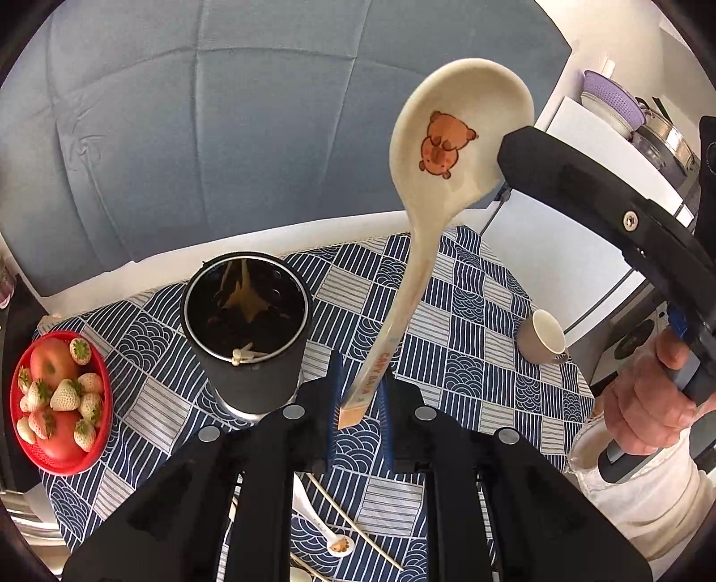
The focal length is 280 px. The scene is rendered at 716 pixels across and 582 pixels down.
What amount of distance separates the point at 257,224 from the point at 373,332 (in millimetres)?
264

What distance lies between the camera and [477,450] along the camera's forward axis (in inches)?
2.61

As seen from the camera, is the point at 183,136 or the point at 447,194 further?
the point at 183,136

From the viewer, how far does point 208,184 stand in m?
0.328

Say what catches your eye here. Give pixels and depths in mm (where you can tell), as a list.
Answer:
- large cream ladle spoon (452, 148): 67 mm
- beige cup (544, 338)
- black cylindrical utensil holder (246, 340)
- blue patterned cloth (470, 323): 468 mm
- small white spoon (340, 544)

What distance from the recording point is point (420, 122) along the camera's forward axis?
0.199 ft

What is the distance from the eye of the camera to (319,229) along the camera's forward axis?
1.691ft

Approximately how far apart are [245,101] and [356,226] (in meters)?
0.336

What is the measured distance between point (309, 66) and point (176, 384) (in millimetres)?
431

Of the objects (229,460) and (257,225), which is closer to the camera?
(229,460)

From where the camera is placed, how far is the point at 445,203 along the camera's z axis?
3.05 inches

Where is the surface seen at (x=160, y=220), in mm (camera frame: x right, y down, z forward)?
(-291, -105, 325)

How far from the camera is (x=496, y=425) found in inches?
13.81

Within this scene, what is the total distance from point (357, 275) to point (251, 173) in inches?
9.38

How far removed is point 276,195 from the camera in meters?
0.411

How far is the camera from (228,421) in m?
0.270

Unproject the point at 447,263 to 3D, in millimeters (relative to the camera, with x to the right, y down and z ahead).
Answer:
(188, -58, 549)

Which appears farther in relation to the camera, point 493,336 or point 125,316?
point 493,336
